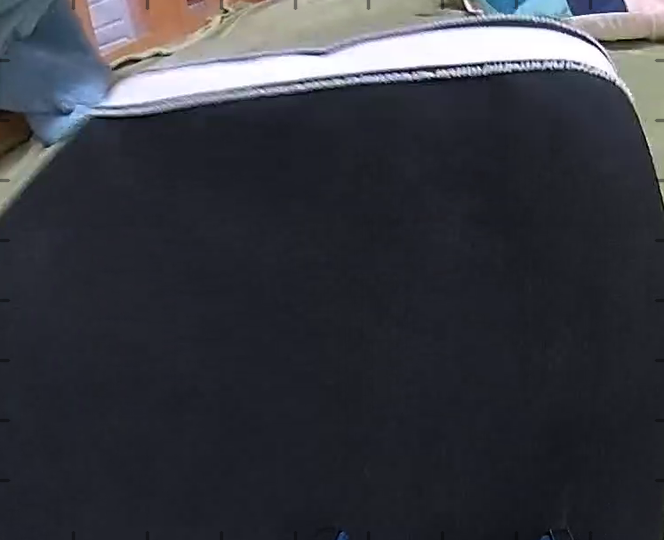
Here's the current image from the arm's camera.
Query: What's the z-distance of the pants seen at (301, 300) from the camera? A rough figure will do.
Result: 16 centimetres.
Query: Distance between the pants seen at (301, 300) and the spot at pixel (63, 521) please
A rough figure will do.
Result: 10 centimetres.
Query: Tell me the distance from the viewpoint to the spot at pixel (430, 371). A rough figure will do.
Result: 14 centimetres.
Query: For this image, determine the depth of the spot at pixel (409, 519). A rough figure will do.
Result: 11 centimetres.
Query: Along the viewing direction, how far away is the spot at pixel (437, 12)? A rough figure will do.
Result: 72 centimetres.
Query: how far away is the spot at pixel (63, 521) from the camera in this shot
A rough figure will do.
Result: 13 centimetres.
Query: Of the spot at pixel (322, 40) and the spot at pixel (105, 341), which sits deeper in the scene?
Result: The spot at pixel (322, 40).
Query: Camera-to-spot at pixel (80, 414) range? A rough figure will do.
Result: 15 centimetres.
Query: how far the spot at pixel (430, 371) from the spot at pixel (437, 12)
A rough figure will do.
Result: 72 centimetres.
